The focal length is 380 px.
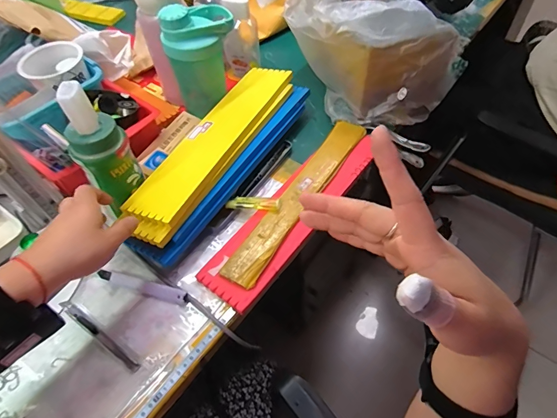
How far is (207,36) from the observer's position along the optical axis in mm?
538

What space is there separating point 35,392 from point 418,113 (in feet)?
2.121

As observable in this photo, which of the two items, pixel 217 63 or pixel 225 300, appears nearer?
pixel 225 300

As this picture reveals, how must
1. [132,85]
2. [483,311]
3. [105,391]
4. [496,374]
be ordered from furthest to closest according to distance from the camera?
[132,85], [105,391], [496,374], [483,311]

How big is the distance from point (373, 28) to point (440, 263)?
1.447 ft

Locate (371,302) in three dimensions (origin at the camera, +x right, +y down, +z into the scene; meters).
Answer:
(0.304, 0.305, 1.215)

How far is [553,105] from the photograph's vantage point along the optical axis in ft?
2.515

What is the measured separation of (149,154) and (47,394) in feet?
1.081

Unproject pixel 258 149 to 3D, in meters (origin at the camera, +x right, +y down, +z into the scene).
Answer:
(-0.030, -0.088, 0.561)

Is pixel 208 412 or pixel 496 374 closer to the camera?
pixel 496 374

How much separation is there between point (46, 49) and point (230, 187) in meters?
0.382

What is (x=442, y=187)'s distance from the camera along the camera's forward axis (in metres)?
1.319

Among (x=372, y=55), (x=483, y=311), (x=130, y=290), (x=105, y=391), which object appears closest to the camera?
(x=483, y=311)

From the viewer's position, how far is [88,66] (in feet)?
1.975

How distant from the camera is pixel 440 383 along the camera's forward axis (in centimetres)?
29.1

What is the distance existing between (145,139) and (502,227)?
45.96 inches

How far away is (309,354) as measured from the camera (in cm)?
124.5

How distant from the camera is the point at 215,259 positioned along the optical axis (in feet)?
1.593

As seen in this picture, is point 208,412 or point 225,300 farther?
point 208,412

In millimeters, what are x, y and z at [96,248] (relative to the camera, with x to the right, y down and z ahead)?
(-174, 38, 371)

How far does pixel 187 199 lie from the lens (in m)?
0.471

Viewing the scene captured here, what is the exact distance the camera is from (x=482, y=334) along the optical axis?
209mm

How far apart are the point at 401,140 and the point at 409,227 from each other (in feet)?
1.365
